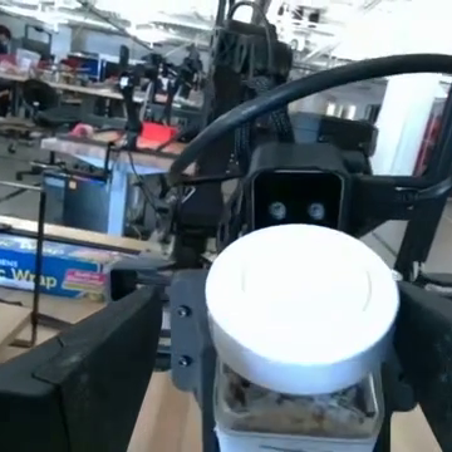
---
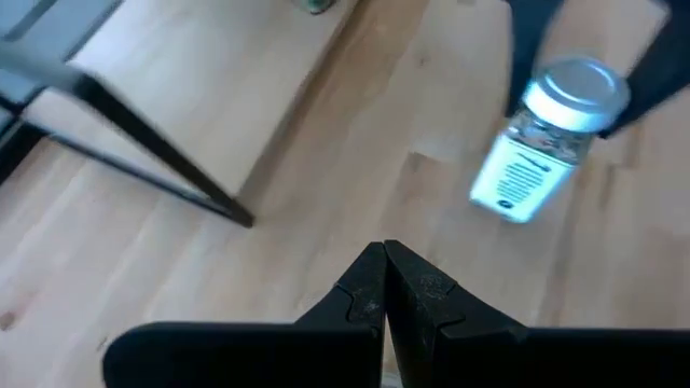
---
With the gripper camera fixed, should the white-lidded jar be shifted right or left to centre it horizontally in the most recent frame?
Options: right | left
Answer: left
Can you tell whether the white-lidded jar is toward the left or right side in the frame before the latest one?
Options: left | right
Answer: right
